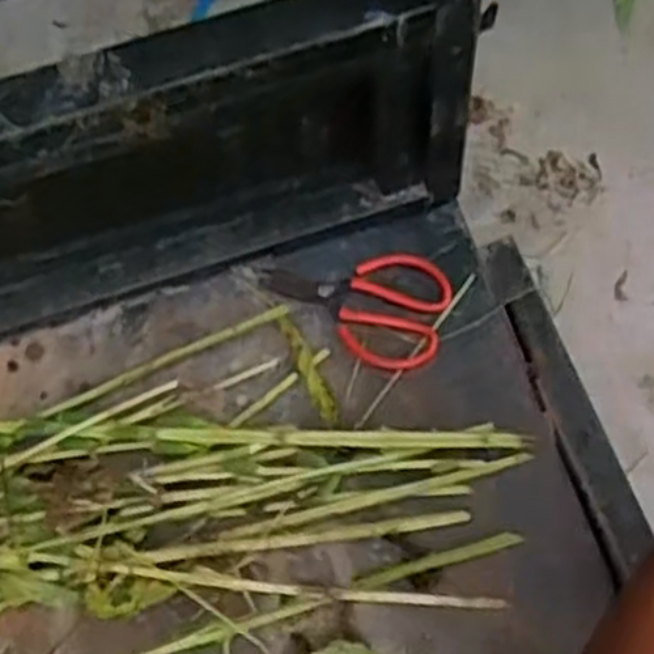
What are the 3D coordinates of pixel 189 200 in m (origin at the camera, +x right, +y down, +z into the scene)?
(-0.111, -0.102, 0.789)

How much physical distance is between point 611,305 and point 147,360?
2.591 ft

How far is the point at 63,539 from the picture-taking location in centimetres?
71.7

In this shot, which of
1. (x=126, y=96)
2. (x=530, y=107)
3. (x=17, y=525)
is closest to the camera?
(x=126, y=96)

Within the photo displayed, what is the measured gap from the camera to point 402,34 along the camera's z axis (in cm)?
58.0

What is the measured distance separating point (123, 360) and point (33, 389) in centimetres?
7.8

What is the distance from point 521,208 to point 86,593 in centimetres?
89.4

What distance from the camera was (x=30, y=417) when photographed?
778mm

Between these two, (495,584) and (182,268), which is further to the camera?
(182,268)

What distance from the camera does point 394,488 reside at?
742 mm

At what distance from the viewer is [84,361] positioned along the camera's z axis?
32.16 inches

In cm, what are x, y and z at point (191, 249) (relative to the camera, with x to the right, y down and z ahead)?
(-11.1, -6.4, 80.4)

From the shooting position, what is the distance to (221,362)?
2.635ft

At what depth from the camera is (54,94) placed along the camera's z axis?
1.837 feet

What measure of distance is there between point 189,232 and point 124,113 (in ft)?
0.777

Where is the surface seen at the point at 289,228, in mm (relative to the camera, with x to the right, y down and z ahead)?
(-30, -83, 810)

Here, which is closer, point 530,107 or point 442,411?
point 442,411

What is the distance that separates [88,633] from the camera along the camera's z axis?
2.487 feet

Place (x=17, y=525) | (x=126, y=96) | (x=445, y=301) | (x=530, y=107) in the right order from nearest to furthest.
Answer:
(x=126, y=96), (x=17, y=525), (x=445, y=301), (x=530, y=107)

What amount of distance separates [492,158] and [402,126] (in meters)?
0.788

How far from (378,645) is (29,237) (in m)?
0.400

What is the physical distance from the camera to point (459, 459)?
0.729m

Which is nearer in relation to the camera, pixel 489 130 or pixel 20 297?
pixel 20 297
